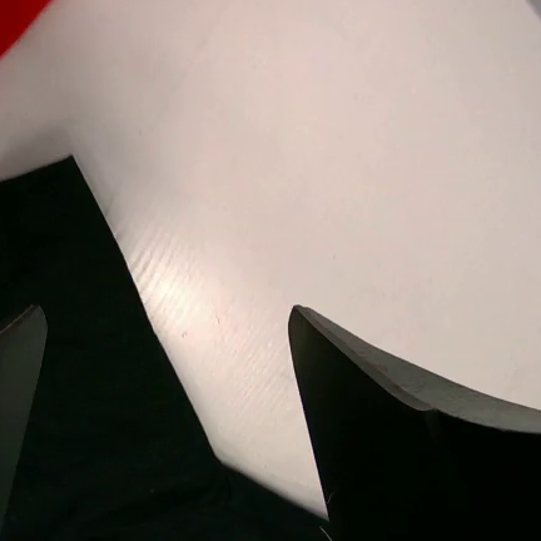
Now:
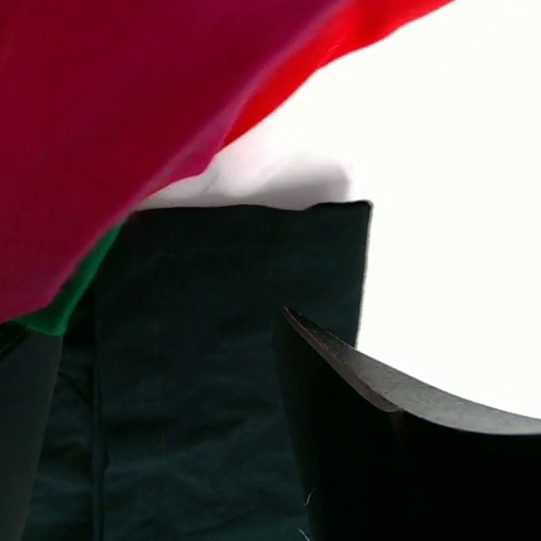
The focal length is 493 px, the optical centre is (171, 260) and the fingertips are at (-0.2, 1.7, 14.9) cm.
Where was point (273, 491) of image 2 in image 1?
[127, 420]
